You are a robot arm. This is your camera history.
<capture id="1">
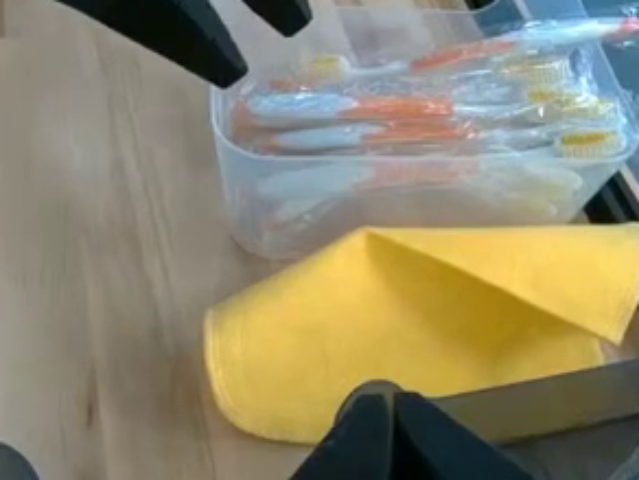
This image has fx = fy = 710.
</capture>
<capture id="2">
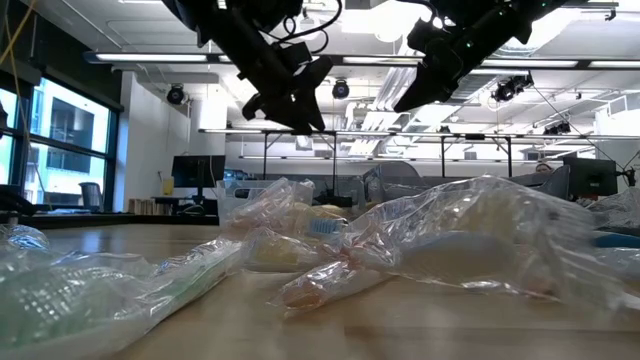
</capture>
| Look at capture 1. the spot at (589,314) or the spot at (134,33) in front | the spot at (134,33) |
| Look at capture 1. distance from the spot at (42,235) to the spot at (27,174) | 0.042 metres |
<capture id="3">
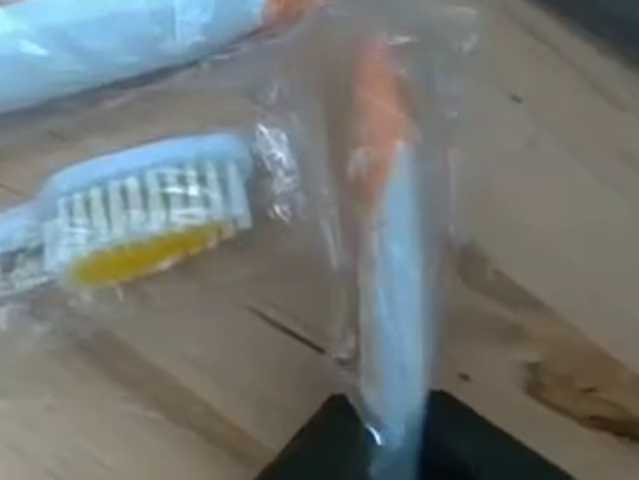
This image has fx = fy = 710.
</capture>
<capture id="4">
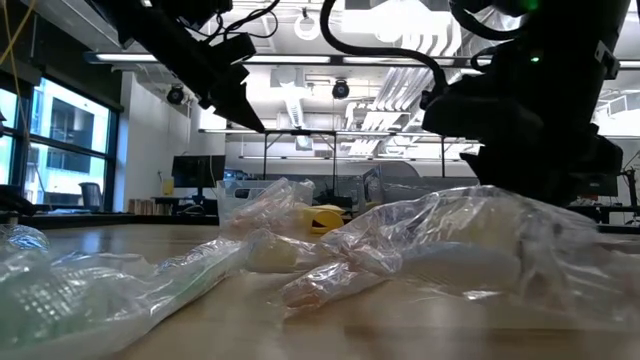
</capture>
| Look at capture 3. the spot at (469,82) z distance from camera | 0.108 metres |
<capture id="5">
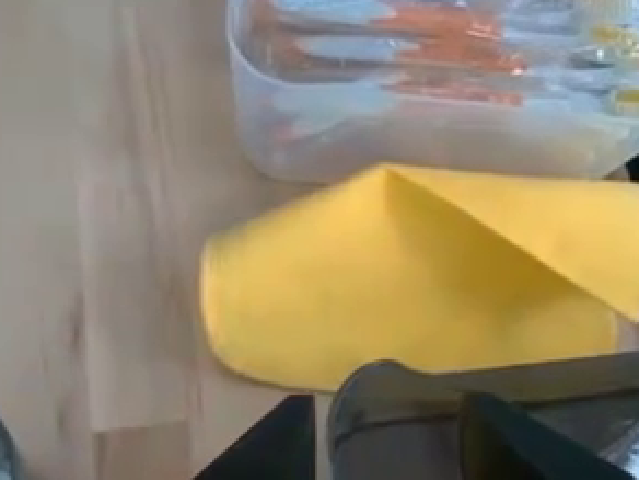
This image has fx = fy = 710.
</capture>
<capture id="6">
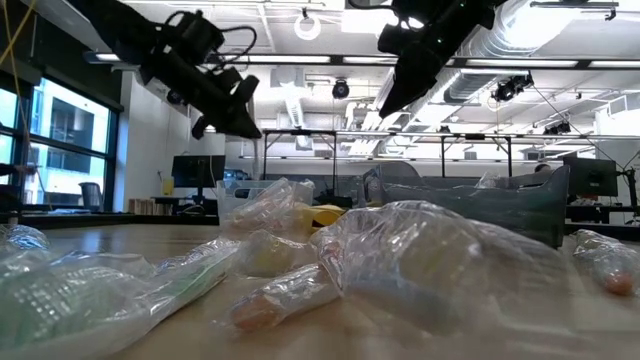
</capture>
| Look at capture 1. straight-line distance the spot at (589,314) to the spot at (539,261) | 0.033 metres |
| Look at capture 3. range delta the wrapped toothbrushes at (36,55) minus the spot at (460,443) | 0.022 metres |
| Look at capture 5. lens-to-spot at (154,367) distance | 0.292 metres |
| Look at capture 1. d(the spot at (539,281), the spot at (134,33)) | 0.212 metres |
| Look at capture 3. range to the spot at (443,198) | 0.106 metres |
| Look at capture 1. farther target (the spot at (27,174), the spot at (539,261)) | the spot at (27,174) |
